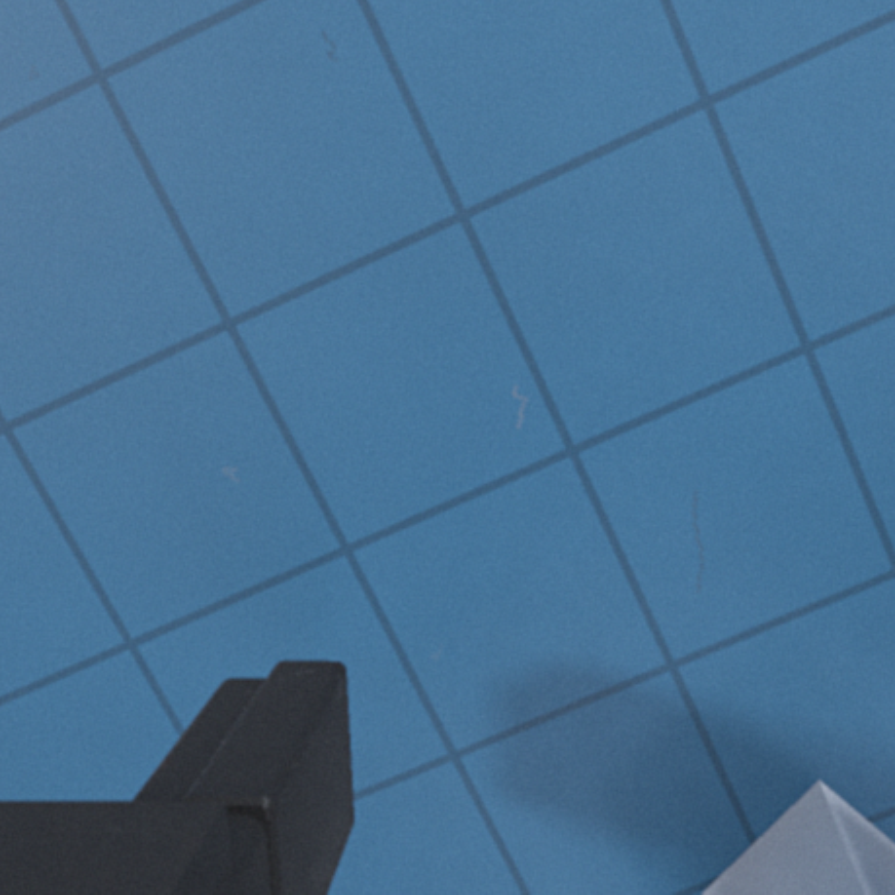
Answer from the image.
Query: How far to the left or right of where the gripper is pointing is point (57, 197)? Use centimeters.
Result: 7.4 cm left, more or less.
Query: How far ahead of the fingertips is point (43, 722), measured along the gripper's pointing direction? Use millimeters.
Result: Estimated 21 mm.
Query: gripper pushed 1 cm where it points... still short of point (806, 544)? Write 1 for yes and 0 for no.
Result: 1
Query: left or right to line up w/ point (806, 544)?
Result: Point (806, 544)? right.
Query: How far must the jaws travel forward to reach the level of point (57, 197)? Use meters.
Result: About 0.022 m along the axis.
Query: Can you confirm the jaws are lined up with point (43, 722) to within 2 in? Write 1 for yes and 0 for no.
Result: 0
